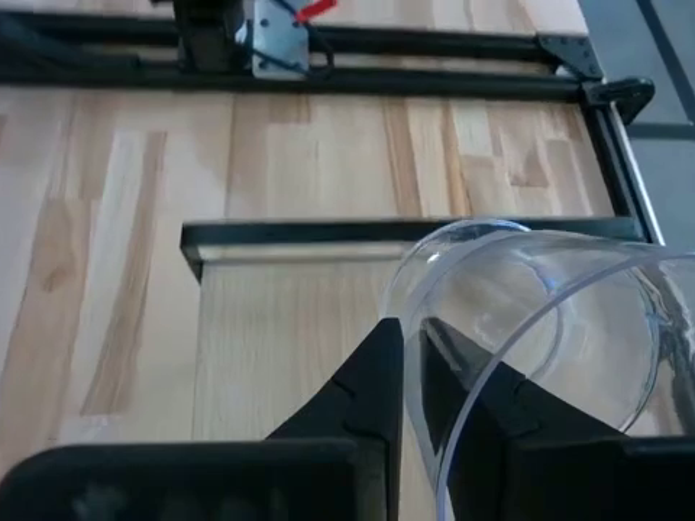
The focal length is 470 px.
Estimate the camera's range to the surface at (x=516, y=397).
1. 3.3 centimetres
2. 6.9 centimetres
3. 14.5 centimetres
2
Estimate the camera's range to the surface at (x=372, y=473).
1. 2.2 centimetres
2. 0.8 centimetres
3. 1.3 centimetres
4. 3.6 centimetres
4
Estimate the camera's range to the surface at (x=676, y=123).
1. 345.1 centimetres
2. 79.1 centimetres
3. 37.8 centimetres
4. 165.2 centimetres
4
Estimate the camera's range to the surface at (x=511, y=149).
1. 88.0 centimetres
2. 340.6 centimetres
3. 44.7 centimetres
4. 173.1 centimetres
3
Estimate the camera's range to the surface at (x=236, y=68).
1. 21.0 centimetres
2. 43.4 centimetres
2
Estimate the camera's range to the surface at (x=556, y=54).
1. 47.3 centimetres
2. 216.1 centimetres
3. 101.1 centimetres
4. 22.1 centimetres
1
